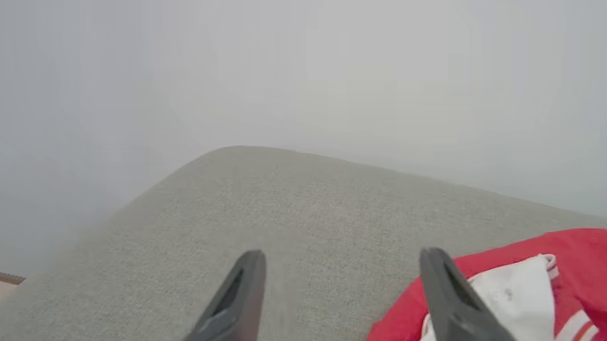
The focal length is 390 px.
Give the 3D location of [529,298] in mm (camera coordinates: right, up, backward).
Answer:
(122, -69, -192)

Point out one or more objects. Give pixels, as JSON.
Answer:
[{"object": "garment", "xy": [591, 339]}]

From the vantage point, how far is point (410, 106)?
608 millimetres

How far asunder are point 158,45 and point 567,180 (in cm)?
70.6

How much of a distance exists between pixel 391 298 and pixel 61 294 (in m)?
0.262

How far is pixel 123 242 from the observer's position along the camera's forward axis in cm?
36.2

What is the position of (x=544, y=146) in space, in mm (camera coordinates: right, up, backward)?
(381, 40, -580)

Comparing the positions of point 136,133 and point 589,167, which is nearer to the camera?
point 589,167

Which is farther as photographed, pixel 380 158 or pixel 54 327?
pixel 380 158

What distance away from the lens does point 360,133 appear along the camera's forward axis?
2.126ft

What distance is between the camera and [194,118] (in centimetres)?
71.3

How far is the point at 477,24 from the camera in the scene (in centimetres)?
53.8

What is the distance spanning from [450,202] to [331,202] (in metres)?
0.135

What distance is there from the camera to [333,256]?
1.113 feet

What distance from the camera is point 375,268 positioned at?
0.325 m

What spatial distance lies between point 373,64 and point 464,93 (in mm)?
146

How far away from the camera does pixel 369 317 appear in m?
0.281
